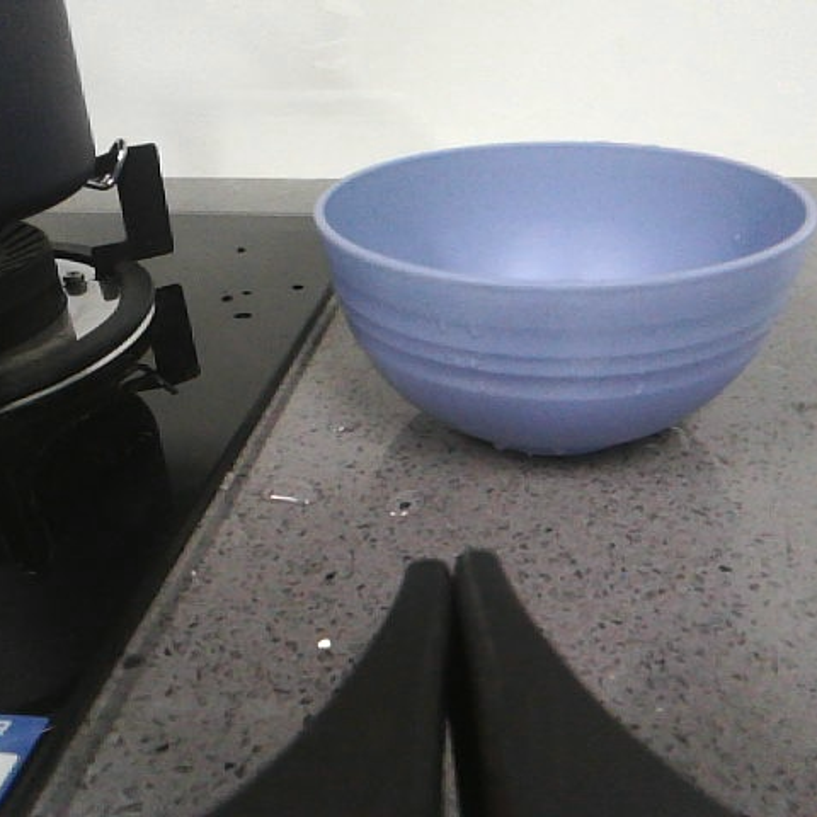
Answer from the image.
Operator: Could you tell me whether the lighter blue bowl would fit into a gap 20 cm wide?
Robot: yes
Operator: what is distance between the speckled grey counter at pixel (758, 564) and the lighter blue bowl at pixel (569, 290)
I need it in cm. A rough figure will do.
Robot: ~9 cm
Operator: closest to cam between the speckled grey counter and the lighter blue bowl?
Robot: the lighter blue bowl
